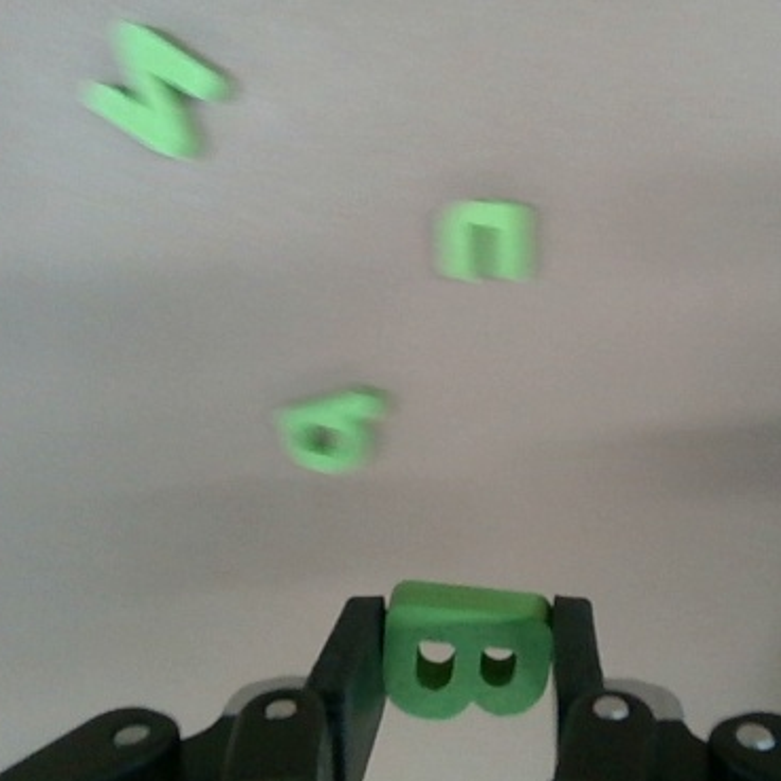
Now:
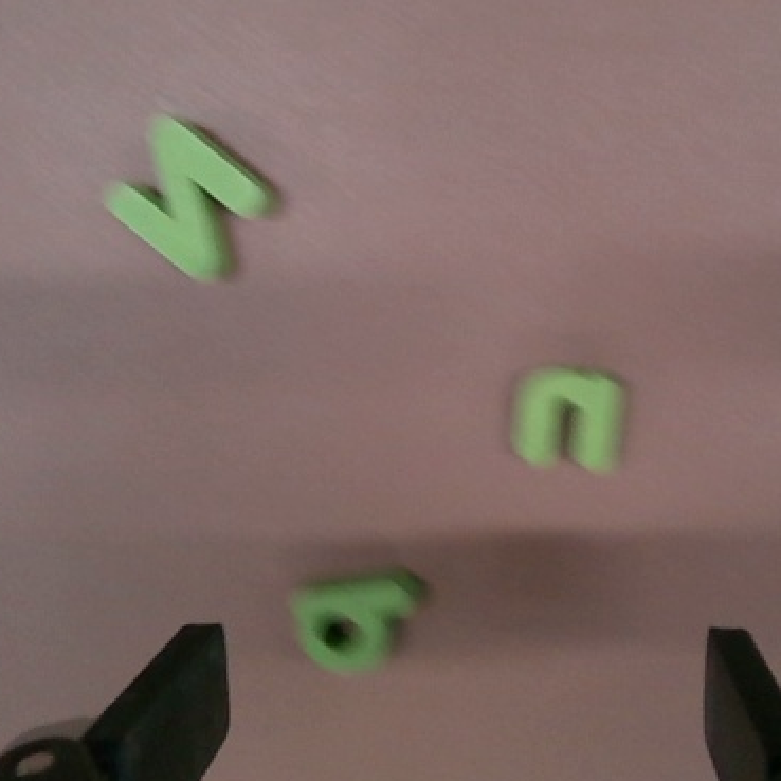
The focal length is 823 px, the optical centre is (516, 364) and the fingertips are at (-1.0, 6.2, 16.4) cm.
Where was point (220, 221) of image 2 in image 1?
[183, 107]
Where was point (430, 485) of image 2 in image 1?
[380, 310]
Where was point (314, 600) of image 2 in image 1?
[297, 415]
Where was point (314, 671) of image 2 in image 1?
[306, 475]
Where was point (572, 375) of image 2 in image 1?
[486, 205]
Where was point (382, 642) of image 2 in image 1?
[358, 443]
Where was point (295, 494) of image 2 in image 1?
[271, 331]
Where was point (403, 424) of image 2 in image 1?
[351, 261]
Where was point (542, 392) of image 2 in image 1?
[461, 221]
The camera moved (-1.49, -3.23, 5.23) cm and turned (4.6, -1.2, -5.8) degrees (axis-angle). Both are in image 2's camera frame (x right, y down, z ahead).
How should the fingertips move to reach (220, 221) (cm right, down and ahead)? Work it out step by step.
In image 1: (183, 107)
Lens distortion: small
Without the rotation = (183, 107) rotated by (-4.6, 1.2, 5.8) degrees = (234, 149)
Shift in y = 149 − 221 = -72 px
Pixels from centre = 149 − 364 = -215 px
Depth = (focal length × move down − pixels from centre × move ahead) ÷ shift = (823 × (-3.23) − (-215) × 5.23) ÷ (-72) = (-2658.29 − (-1124.45)) ÷ (-72) = -1533.84 ÷ (-72) = 21.3 cm
Right of the camera = (x − centre x) × depth ÷ focal length = (220 − 516) × 21.3 ÷ 823 = -7.7 cm
Down from the camera = (y − centre y) × depth ÷ focal length = (221 − 364) × 21.3 ÷ 823 = -3.7 cm
Offset = (right, down, depth) − fingertips = (-7.7, -3.7, 21.3) − (-1.0, 6.2, 16.4) = (-6.7, -9.9, 4.9) cm
Between the fingers? no
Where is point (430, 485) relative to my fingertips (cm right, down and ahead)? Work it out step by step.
In image 1: (380, 310)
Lens distortion: small
Without the rotation = (380, 310) rotated by (-4.6, 1.2, 5.8) degrees = (401, 364)
Shift in y = 364 − 485 = -121 px
Pixels from centre = 364 − 364 = 0 px
Depth = (focal length × move down − pixels from centre × move ahead) ÷ shift = (823 × (-3.23) − 0 × 5.23) ÷ (-121) = (-2658.29 − 0) ÷ (-121) = -2658.29 ÷ (-121) = 22.0 cm
Right of the camera = (x − centre x) × depth ÷ focal length = (430 − 516) × 22.0 ÷ 823 = -2.3 cm
Down from the camera = (y − centre y) × depth ÷ focal length = (485 − 364) × 22.0 ÷ 823 = 3.2 cm
Offset = (right, down, depth) − fingertips = (-2.3, 3.2, 22.0) − (-1.0, 6.2, 16.4) = (-1.3, -3.0, 5.6) cm
Between the fingers? no
